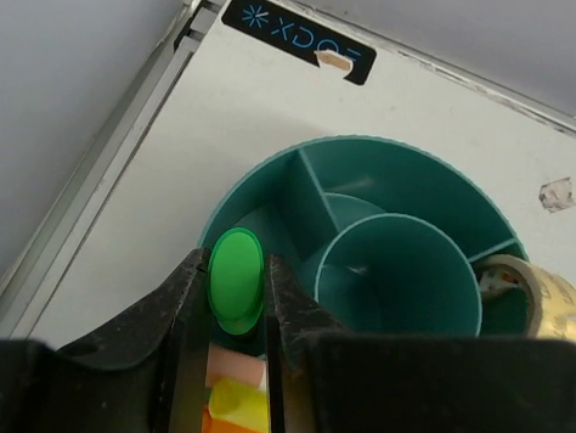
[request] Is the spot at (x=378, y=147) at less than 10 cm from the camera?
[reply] No
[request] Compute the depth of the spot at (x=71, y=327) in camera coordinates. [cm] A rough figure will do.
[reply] About 25 cm
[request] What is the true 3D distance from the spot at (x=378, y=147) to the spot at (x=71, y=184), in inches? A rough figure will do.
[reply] About 8 in
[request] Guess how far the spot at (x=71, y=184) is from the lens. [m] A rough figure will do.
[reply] About 0.31 m
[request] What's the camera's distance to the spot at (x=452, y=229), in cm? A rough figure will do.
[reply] About 24 cm
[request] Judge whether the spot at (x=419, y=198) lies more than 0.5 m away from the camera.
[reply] No
